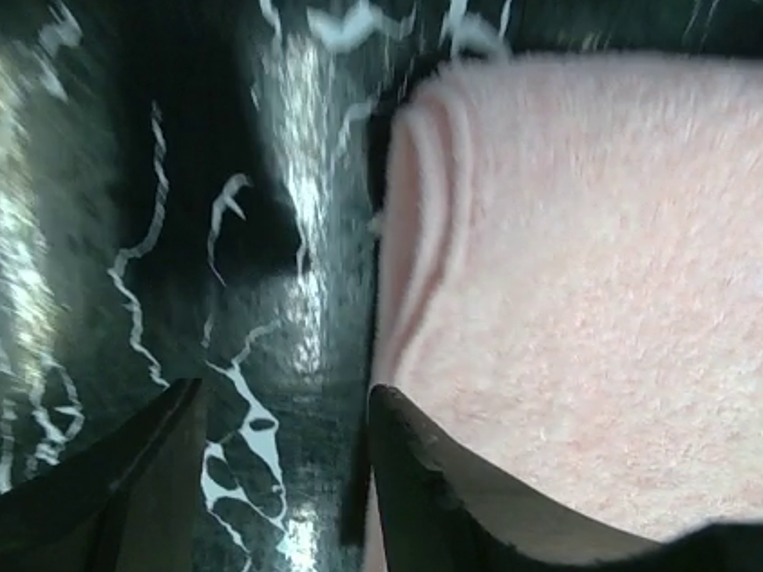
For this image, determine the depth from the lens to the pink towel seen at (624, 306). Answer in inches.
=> ~7.7 inches
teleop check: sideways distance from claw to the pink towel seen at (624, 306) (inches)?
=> Right: 3.7 inches
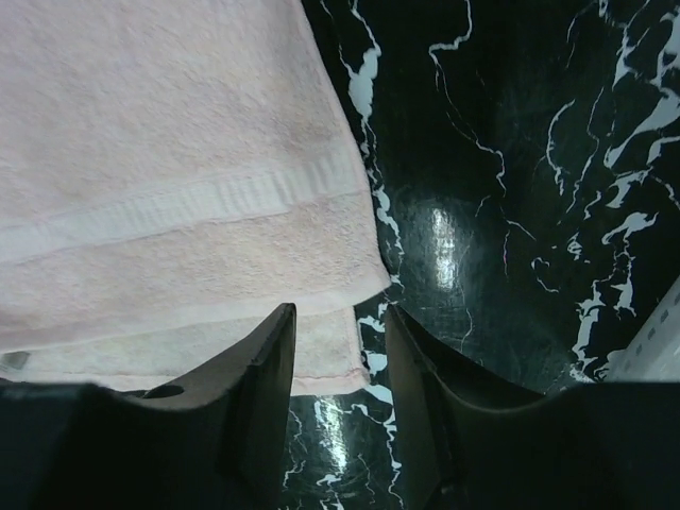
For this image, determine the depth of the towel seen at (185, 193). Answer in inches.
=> ~8.6 inches
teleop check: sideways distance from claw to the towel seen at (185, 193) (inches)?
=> Left: 3.2 inches
